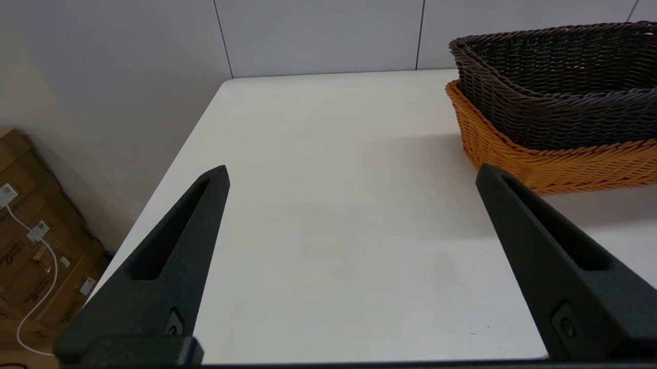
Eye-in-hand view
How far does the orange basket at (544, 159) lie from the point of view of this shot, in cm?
Approximately 33 centimeters.

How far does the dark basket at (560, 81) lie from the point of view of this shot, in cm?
Approximately 48 centimeters.

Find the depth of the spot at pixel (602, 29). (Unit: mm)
Approximately 446 millimeters.

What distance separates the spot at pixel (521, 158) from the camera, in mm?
Approximately 330 millimeters.

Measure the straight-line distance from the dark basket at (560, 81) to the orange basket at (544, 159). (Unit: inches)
Approximately 9 inches.

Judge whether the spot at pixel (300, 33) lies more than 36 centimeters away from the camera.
Yes.

